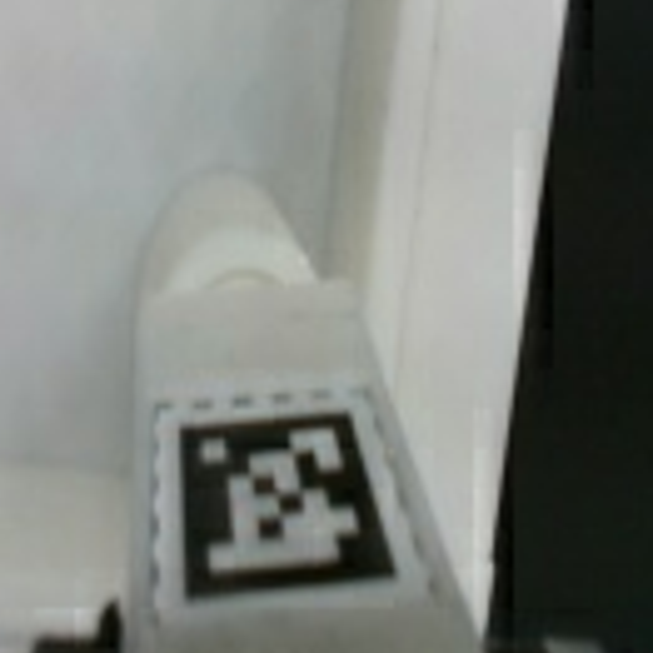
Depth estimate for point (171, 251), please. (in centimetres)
13.0

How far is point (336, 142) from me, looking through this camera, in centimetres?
14.8

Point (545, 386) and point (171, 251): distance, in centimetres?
8.3

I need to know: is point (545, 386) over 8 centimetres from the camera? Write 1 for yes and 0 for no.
1

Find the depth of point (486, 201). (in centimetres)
13.0

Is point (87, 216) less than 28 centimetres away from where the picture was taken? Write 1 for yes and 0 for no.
1

